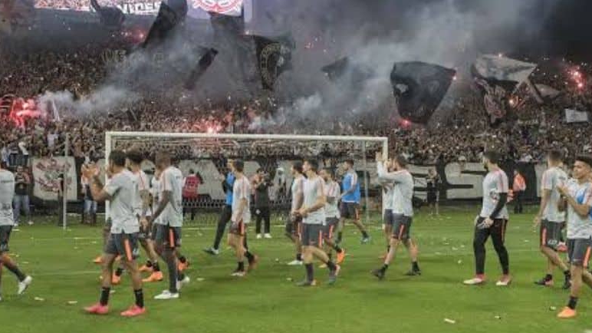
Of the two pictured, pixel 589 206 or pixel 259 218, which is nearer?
pixel 589 206

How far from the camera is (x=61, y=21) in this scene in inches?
1728

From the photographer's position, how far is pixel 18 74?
37011 millimetres

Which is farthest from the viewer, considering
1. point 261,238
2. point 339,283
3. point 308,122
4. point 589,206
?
point 308,122

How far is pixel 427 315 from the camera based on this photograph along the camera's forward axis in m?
9.15

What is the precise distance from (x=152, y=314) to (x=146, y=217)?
2813 mm

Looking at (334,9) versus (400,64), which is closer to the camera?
(400,64)

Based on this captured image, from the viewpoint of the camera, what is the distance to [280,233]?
21.0 meters

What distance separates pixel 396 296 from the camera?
10584 mm

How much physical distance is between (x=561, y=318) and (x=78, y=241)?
41.0 feet

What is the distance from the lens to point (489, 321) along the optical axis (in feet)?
28.9

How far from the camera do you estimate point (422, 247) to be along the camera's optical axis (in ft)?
56.3

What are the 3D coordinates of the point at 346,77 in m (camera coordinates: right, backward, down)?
(2.84, -42.45, -4.98)

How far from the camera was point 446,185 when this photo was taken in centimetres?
3137

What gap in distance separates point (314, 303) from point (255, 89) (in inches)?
1181

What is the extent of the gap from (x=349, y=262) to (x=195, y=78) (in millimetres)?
20955

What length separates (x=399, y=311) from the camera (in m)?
9.41

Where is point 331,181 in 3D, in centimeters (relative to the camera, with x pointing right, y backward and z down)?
(67, -1428, 28)

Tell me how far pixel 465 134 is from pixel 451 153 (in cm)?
415

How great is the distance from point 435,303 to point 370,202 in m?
17.8

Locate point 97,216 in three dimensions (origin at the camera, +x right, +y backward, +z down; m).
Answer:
(-6.69, -25.22, 1.69)

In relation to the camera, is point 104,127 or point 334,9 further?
point 334,9

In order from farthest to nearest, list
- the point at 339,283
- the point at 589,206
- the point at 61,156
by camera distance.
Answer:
the point at 61,156
the point at 339,283
the point at 589,206
